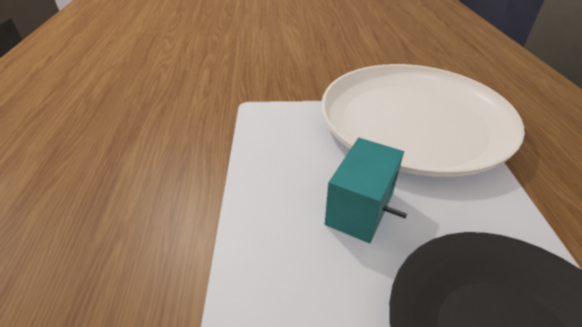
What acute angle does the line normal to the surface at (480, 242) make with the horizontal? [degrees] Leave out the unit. 59
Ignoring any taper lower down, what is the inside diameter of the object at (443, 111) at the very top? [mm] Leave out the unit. 264
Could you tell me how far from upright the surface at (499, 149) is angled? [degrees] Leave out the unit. 64
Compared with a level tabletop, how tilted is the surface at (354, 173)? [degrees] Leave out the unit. 0
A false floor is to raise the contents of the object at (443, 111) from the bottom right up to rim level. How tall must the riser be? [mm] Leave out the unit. 24
